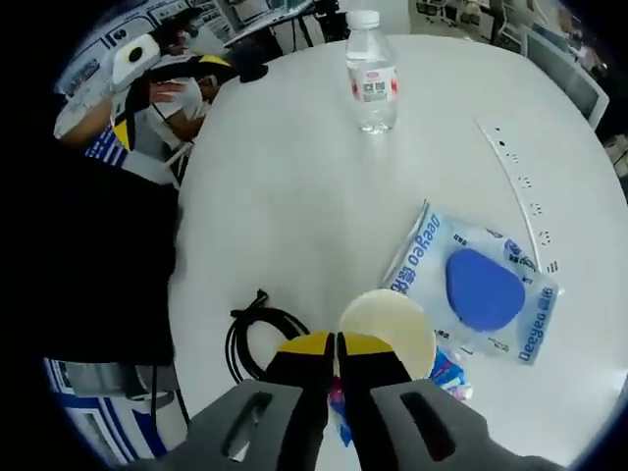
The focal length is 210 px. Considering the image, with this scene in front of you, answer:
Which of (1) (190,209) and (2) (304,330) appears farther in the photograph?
(1) (190,209)

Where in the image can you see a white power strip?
[515, 173]

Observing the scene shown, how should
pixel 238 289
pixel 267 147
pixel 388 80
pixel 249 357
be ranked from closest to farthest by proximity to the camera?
pixel 388 80
pixel 249 357
pixel 238 289
pixel 267 147

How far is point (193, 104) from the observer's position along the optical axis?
2.373 ft

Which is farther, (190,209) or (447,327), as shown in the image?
(190,209)

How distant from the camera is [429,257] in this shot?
0.200 m

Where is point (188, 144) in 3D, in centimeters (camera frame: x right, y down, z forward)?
(-65.9, -44.0, 72.6)

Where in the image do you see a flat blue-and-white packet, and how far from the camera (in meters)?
[481, 289], 0.176 meters

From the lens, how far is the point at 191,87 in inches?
26.69

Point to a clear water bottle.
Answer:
[370, 74]

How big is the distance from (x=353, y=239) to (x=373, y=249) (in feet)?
0.084

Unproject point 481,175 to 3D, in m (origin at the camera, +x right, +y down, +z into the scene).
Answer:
(0.206, -0.088, 0.221)

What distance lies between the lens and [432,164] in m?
0.242

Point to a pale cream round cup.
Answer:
(389, 324)

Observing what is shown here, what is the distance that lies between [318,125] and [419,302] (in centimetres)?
29.8

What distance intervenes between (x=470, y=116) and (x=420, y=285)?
30.0 cm

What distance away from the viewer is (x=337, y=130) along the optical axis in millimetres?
293

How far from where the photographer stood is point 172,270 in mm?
289

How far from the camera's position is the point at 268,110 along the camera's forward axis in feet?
1.161

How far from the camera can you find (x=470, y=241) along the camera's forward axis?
0.645ft

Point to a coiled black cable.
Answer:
(257, 339)

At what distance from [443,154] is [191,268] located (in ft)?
1.382
